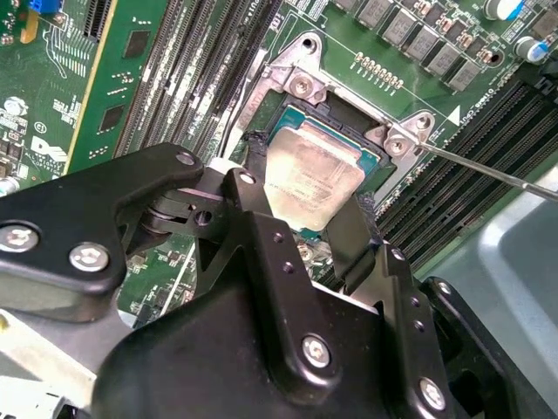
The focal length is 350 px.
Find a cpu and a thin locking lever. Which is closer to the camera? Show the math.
Cpu: at (313, 179), depth ≈ 14.7 cm
Thin locking lever: at (488, 171), depth ≈ 10.8 cm
Comparison: 10.8 < 14.7
Closer: thin locking lever
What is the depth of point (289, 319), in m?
0.065
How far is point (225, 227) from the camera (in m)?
0.108
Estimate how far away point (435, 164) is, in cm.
15.2
